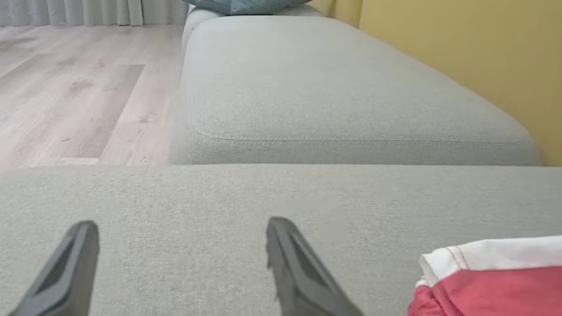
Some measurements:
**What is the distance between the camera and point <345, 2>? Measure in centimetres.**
178.4

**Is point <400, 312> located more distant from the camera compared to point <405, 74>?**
no

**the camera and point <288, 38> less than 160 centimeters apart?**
yes

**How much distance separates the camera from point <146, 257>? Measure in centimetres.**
30.2

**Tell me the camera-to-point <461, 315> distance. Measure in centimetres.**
20.8

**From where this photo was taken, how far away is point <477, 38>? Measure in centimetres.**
98.0

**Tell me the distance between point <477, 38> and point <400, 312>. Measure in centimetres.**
83.4

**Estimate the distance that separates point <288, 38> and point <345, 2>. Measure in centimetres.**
70.5

